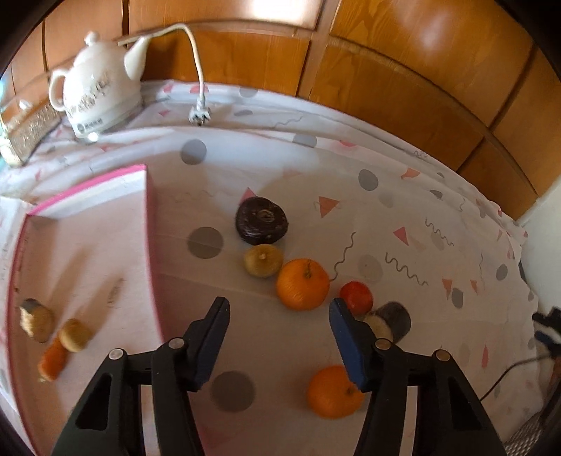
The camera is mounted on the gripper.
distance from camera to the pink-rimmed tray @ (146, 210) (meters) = 0.14
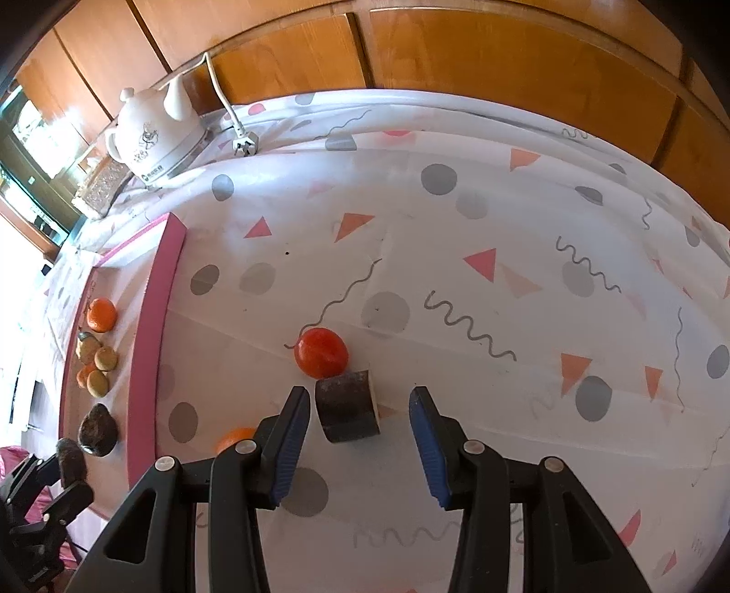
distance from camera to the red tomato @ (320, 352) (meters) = 0.15
